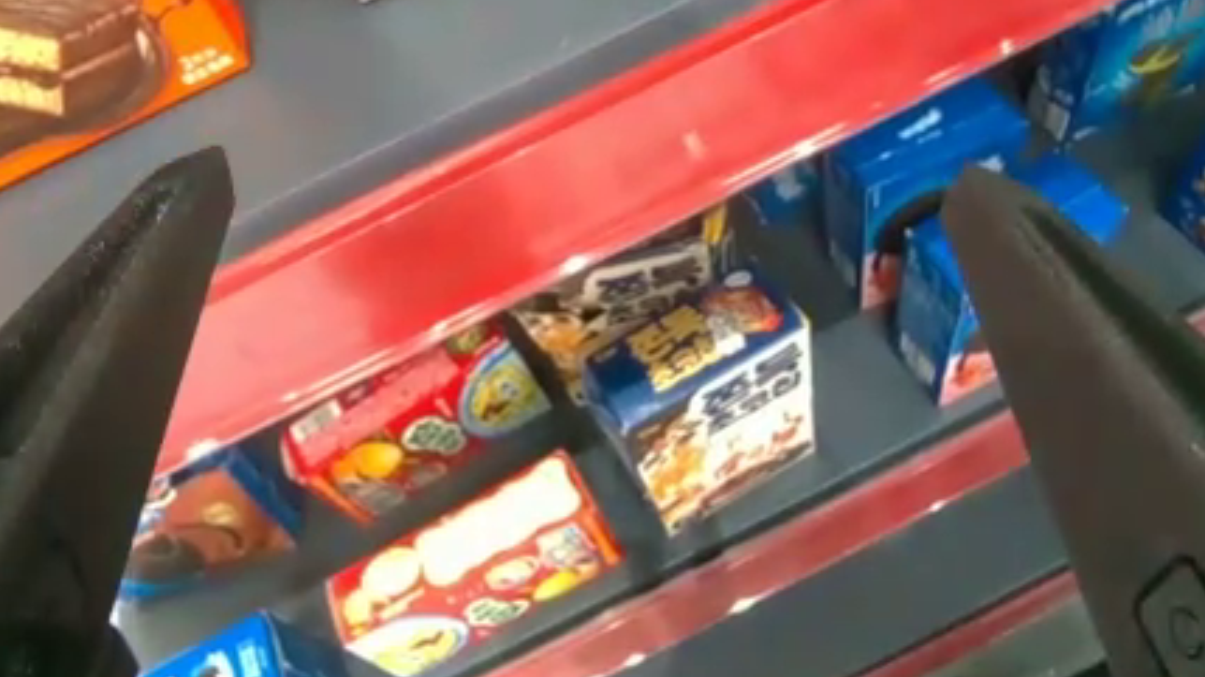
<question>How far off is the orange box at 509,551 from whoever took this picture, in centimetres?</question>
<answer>About 49.1 centimetres.</answer>
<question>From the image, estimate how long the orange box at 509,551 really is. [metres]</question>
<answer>0.149 metres end to end.</answer>
